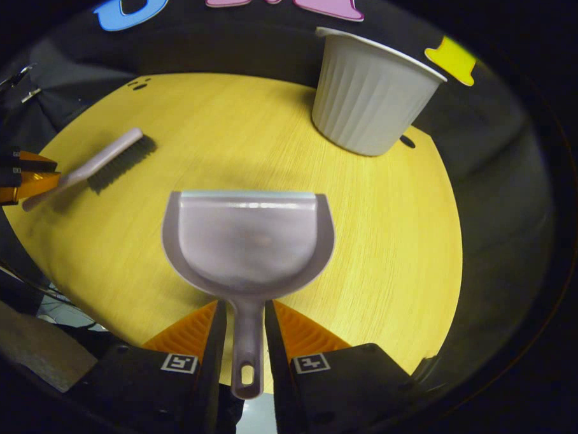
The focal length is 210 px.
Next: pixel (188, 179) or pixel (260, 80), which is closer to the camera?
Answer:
Pixel (188, 179) is closer.
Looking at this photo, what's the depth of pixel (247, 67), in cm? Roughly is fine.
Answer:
Looks like 41 centimeters.
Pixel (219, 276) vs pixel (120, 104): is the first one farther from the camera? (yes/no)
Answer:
No.
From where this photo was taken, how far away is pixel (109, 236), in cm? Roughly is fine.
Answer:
It's roughly 19 centimeters from the lens.
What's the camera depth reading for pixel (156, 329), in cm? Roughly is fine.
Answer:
Approximately 15 centimeters.
